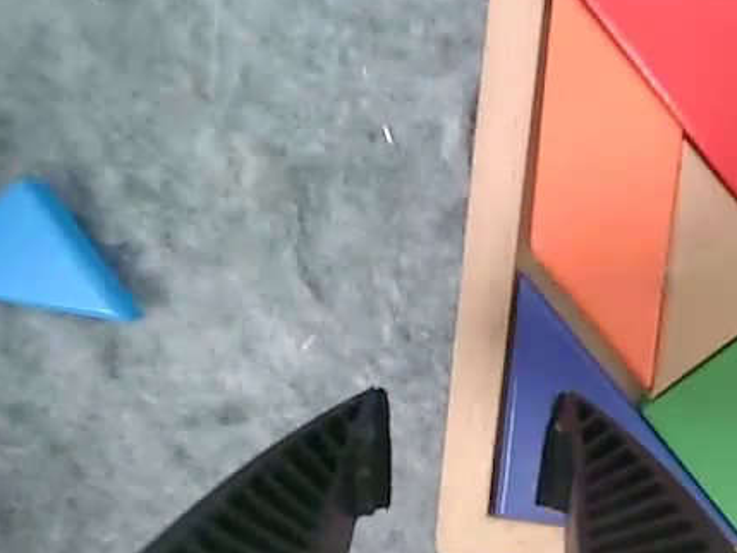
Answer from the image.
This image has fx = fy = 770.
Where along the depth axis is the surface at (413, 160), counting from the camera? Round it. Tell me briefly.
15 cm or so.
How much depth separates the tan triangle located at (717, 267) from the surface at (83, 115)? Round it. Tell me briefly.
By about 3 cm.
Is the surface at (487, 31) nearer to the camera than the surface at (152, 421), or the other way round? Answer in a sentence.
The surface at (487, 31) is in front.
